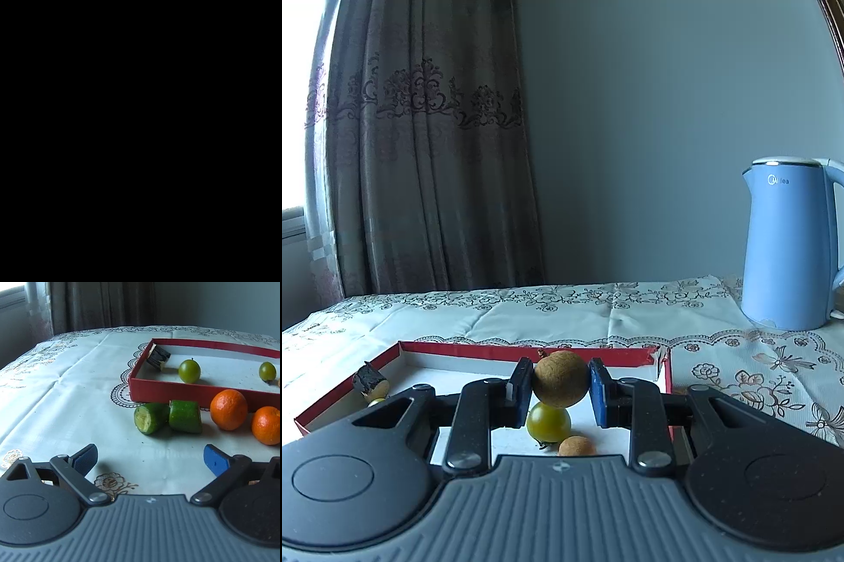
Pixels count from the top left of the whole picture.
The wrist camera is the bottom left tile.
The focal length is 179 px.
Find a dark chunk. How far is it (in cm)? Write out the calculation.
Pixel: (157, 357)
Edge pixels: (152, 366), (162, 348)
Apparent size = √((162 - 152)² + (366 - 348)²) = 21 px
Real size ≈ 3.4 cm
Depth = focal length · real size / apparent size = 179 · 3.4 / 21 = 29.0 cm
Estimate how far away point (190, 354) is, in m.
0.360
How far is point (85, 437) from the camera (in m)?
0.181
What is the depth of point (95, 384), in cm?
27.4
